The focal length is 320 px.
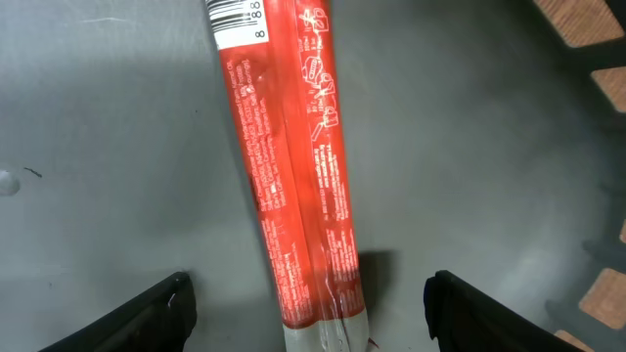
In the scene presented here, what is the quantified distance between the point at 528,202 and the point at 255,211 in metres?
0.101

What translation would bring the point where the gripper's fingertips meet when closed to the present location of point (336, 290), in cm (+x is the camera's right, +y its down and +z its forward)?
(0.8, 0.1, 0.3)

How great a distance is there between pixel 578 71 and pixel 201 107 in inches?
4.40

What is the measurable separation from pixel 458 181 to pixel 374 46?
2.16 inches

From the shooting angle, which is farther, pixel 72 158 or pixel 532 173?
pixel 532 173

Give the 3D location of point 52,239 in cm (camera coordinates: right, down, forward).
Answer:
(-7.1, 1.7, 8.5)

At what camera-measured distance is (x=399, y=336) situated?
12.4 centimetres

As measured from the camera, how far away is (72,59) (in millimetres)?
77

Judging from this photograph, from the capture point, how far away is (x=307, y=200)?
9.1 cm

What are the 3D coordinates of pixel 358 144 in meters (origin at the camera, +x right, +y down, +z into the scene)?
(0.014, -0.010, 0.100)

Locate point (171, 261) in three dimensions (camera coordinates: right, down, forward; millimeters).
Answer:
(-43, 25, 95)

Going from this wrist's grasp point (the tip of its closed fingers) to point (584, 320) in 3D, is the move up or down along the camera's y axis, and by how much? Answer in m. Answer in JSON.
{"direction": "down", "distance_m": 0.018}

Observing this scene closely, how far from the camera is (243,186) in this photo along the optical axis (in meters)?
0.095

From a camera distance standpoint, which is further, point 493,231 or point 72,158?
point 493,231

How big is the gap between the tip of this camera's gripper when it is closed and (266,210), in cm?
2.8

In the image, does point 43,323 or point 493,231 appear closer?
point 43,323

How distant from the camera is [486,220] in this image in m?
0.118

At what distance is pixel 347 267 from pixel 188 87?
0.069 metres

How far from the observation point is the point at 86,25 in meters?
0.076

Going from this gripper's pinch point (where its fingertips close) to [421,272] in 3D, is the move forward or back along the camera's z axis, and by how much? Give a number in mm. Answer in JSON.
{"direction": "forward", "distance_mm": 23}

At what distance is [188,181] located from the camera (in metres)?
0.090

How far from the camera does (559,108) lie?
0.339 ft

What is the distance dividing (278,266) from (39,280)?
0.065 metres

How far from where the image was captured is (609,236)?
0.114 metres
